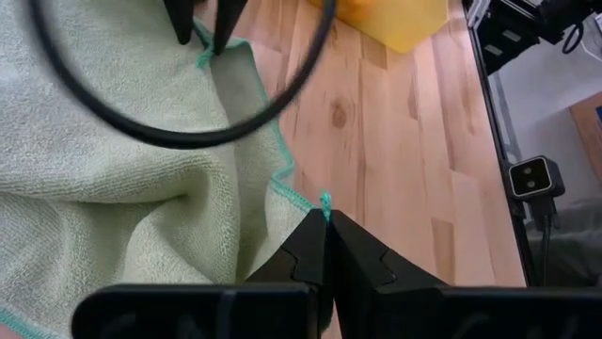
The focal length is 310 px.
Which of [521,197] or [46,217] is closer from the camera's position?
[46,217]

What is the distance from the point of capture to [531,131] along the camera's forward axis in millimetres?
2181

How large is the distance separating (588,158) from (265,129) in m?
3.04

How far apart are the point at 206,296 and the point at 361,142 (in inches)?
12.16

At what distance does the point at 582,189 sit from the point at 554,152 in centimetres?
31.4

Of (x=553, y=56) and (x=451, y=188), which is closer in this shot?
(x=451, y=188)

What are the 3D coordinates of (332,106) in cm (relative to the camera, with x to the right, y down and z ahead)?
(3.2, -7.1, 33.3)

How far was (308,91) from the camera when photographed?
0.33 m

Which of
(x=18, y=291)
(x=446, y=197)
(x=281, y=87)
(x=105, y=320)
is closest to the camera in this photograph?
(x=105, y=320)

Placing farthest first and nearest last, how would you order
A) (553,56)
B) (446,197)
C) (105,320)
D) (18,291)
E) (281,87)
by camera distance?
1. (553,56)
2. (446,197)
3. (281,87)
4. (18,291)
5. (105,320)

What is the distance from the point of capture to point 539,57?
2.75m

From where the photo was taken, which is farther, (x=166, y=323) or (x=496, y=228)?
(x=496, y=228)

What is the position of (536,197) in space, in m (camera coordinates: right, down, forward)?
(0.283, 0.031, 0.366)

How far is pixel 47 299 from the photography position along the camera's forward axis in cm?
17.7

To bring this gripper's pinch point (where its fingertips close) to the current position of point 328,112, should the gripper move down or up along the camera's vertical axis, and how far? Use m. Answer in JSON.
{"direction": "up", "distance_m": 0.083}

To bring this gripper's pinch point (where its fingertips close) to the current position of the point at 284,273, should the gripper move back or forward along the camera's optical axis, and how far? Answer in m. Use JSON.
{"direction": "back", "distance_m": 0.048}

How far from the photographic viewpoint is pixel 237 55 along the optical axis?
0.31 m

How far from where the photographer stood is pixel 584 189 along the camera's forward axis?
2.14 metres

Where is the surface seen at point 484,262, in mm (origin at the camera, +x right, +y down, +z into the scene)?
(201, 100, 334)

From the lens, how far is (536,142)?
2.15m

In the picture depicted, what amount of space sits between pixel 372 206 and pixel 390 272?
0.25m

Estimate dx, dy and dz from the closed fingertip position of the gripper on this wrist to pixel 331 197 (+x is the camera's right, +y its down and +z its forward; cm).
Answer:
(1.7, 0.5, 17.9)

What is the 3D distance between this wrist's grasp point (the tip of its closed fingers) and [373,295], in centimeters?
5.2

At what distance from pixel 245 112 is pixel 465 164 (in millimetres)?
284

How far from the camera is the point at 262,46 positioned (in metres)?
0.33

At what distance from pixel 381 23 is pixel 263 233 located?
31.7 centimetres

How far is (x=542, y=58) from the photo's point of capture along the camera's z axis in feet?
9.07
